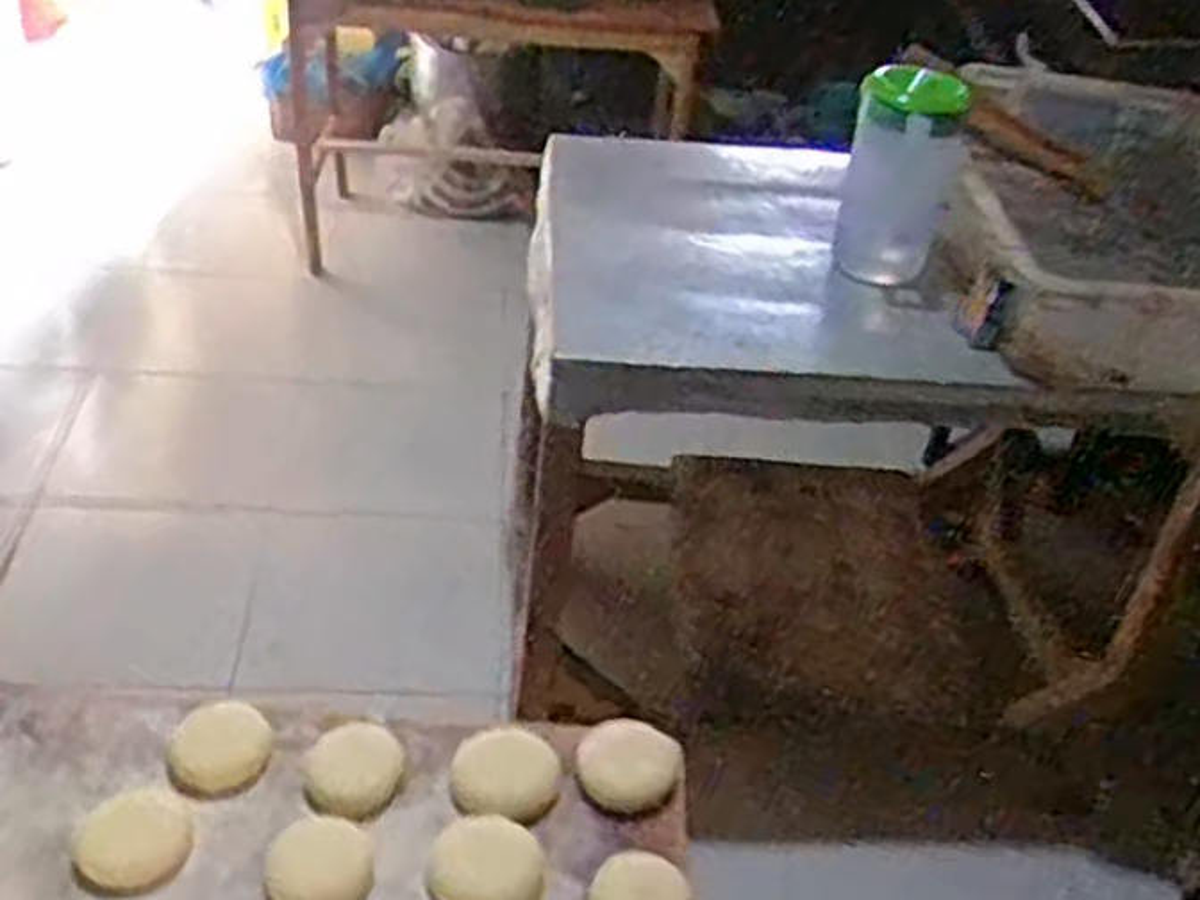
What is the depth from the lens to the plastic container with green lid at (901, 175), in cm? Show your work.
Edges: (921, 66), (881, 286)
Physical size across the view ≈ 26.5 cm
Size in the image = √((921 − 881)² + (286 − 66)²) = 224 px
Focal length ≈ 1280 px
Distance = focal length × physical size ÷ size in the image = 1280 × 26.5 ÷ 224 = 151.4 cm
